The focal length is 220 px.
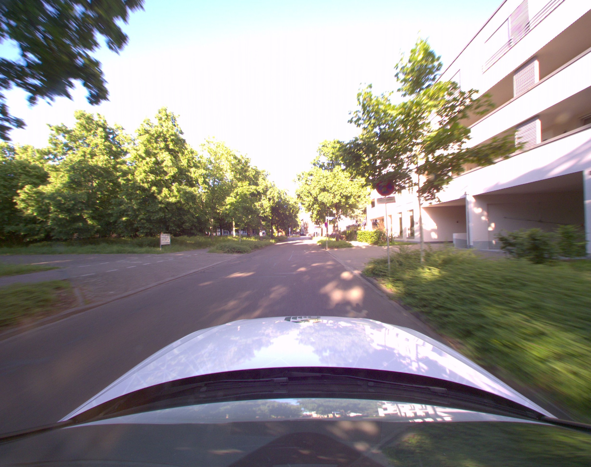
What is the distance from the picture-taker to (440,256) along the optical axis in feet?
19.5

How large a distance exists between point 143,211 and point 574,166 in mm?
25307

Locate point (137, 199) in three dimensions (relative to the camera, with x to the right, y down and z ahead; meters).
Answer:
(-13.78, -2.74, 18.82)

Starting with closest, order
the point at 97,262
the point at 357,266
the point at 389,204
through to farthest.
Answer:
the point at 357,266, the point at 97,262, the point at 389,204

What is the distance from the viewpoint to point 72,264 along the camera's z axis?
10.9m

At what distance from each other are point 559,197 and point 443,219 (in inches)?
296

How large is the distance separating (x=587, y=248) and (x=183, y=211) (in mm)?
24860

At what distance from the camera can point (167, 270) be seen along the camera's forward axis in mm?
9812

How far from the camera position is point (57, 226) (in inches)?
694

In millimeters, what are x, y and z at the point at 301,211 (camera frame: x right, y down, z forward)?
(264, -3936, 42251)

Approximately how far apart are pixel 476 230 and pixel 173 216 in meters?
23.1

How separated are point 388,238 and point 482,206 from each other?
843 centimetres

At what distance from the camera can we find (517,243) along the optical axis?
8170 millimetres

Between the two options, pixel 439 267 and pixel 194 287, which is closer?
pixel 439 267

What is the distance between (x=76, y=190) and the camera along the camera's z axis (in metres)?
20.7

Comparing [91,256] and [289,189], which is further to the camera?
[289,189]

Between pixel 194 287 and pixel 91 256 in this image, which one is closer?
pixel 194 287

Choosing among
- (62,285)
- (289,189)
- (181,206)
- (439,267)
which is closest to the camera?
(439,267)

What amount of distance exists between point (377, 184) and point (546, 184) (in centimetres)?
1194

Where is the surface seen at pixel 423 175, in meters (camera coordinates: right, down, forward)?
(3.91, -1.78, 7.00)

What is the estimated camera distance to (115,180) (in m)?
21.6

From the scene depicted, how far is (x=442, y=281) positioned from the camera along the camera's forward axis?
4269 mm

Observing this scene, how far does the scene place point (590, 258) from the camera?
853 centimetres
